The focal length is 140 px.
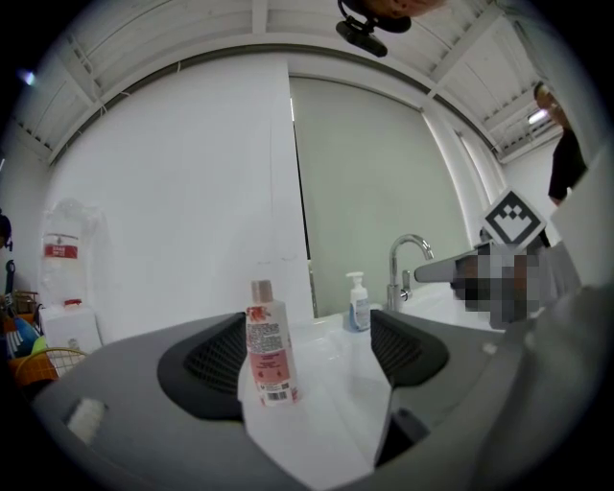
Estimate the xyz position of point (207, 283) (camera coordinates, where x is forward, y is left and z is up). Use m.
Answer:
(0.373, 0.303, -0.119)

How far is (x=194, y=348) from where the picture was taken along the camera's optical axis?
3.6 cm

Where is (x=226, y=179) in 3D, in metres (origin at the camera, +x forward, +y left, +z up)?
(0.426, 0.278, 0.216)

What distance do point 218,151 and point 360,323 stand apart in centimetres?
74.5

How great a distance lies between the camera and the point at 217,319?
65 millimetres

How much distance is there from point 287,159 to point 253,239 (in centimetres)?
30.6

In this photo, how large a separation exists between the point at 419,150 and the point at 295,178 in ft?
3.883

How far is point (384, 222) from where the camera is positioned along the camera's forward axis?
68.3cm

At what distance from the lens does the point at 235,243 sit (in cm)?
40.5

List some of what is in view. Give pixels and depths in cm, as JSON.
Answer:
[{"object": "bottle", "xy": [268, 345], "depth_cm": 17.2}]

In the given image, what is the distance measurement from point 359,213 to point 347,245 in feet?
0.558

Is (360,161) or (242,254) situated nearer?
(242,254)

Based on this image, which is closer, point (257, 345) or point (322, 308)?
point (257, 345)

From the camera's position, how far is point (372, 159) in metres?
0.743

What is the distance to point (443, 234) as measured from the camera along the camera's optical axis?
787 millimetres

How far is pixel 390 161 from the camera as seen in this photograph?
776mm

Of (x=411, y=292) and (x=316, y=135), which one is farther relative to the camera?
(x=316, y=135)

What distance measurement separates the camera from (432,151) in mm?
950
